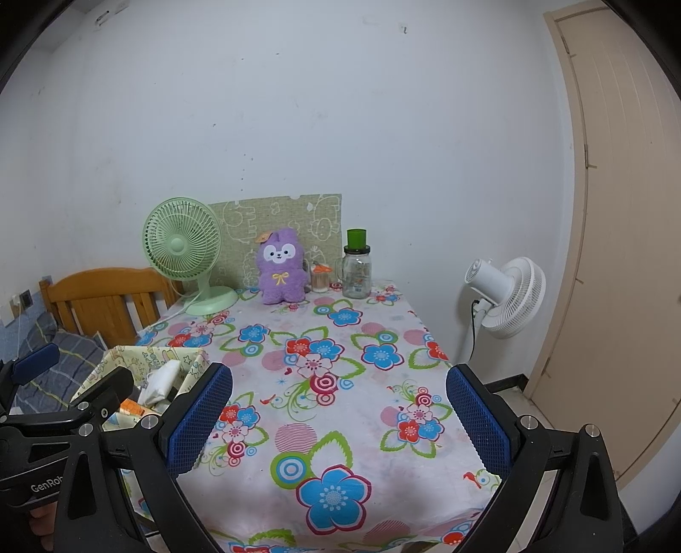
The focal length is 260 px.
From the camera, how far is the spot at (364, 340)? 53.5 centimeters.
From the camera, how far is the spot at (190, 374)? 29.2 centimeters.
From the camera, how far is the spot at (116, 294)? 74.0 centimeters.
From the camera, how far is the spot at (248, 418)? 34.3 centimeters.
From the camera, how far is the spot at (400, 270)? 85.5 centimeters.
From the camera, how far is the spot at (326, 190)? 73.9 centimeters.
